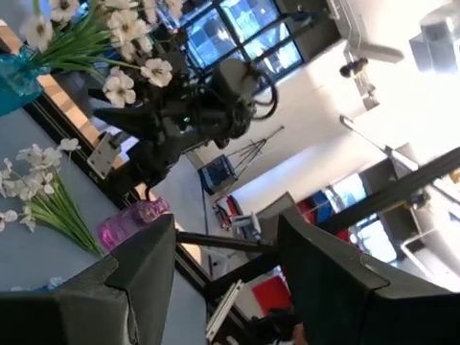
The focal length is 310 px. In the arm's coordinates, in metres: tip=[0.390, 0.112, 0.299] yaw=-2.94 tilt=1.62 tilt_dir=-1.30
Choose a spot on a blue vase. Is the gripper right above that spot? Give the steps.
Blue vase: at (0, 86)
Going straight down, the gripper lands: below the image
Gap right in the image: about -0.205 m
Gap up in the image: about 0.320 m
Image right, in the arm's axes = (cos(yaw), sin(yaw)) = (cos(-2.94), sin(-2.94)) = (-0.980, -0.200)
Image up, in the arm's axes = (-sin(yaw), cos(yaw)) = (0.200, -0.980)
Move = gap right * image right + gap up * image up = -0.205 * (-0.980, -0.200) + 0.320 * (0.200, -0.980) = (0.265, -0.273) m
Goal = tip + move = (0.390, 0.112) + (0.265, -0.273) = (0.655, -0.161) m
Length of the move = sqrt(0.265^2 + (-0.273)^2) = 0.380 m
Lined up (within 0.02 m)? 0.380 >= 0.02, so no
